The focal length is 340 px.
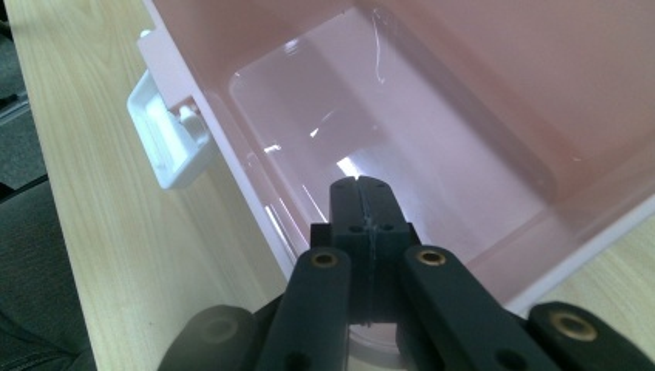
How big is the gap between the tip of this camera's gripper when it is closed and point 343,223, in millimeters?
28

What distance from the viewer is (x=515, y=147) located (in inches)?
8.31

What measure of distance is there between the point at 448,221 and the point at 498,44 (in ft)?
0.385

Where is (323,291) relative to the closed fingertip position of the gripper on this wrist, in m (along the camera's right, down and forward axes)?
(-0.009, 0.013, -0.050)

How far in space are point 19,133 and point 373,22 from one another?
1253mm

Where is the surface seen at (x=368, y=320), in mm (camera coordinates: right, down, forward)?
(10, 32, 80)

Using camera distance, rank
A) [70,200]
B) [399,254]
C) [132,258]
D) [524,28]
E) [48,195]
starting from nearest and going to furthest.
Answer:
[399,254] < [524,28] < [132,258] < [70,200] < [48,195]

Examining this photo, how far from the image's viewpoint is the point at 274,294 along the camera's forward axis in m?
0.199

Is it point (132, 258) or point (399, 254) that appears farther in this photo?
point (132, 258)

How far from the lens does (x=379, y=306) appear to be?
0.263 feet

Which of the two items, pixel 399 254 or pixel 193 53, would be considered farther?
pixel 193 53

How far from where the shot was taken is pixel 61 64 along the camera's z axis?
28.2 centimetres

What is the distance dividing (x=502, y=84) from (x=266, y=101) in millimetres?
161

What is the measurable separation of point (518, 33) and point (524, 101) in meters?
0.041

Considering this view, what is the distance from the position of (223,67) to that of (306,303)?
8.96 inches

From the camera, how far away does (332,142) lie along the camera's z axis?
226 mm

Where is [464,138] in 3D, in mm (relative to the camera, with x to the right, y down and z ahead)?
(89, -30, 217)

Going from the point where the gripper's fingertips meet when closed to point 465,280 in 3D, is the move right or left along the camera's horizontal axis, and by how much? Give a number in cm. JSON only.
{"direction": "right", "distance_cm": 1.8}

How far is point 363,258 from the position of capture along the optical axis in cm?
8.0

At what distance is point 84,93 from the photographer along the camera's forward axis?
0.269 metres

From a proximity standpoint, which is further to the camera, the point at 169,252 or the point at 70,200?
the point at 70,200

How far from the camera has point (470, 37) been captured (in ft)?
0.737

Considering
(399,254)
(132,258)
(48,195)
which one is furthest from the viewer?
(48,195)

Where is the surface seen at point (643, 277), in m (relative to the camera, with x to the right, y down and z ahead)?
(0.172, 0.050, 0.182)

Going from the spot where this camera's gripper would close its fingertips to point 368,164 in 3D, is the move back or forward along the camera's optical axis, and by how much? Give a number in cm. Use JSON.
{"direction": "forward", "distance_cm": 10.6}

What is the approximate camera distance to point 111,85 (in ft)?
0.881

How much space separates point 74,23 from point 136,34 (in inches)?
2.61
